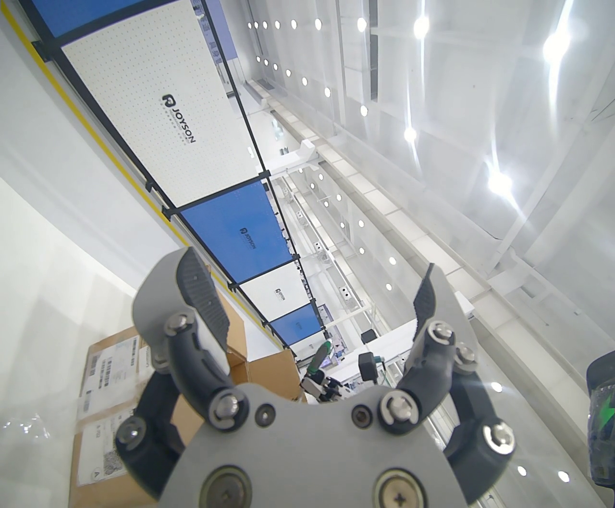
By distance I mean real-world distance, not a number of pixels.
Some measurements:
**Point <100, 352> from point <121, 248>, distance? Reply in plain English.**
The actual distance between point <100, 352> and point <121, 248> is close to 151 cm.

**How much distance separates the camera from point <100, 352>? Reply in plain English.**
The image puts point <100, 352> at a depth of 35 cm.

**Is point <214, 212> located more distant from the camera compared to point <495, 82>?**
no

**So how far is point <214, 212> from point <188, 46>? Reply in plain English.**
distance from point <214, 212> to point <188, 46> is roughly 147 cm

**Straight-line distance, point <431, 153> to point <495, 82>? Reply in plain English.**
The distance from point <431, 153> to point <495, 82> is 184 cm.

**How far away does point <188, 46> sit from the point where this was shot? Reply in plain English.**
Looking through the camera, point <188, 46> is about 159 cm away.

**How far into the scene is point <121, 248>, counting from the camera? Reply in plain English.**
Seen from the camera, point <121, 248> lies at a depth of 151 cm.

